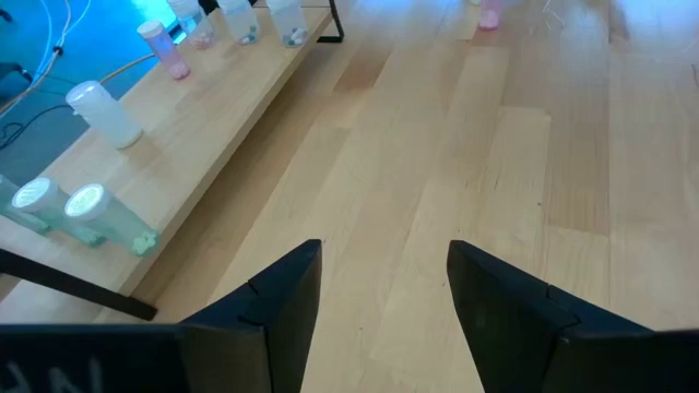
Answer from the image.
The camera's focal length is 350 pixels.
Question: Is less or more of the white bottle located at x=91, y=99 found on the photo's right half than on its left half?
Answer: less

Question: Which half of the picture (left or right) would you mask so that the small pale bottle located at x=95, y=207 disappears?
Answer: left

Question: In a horizontally flipped, selfie-style version of this photo, is the white bottle located at x=91, y=99 on the left or right?
Answer: right

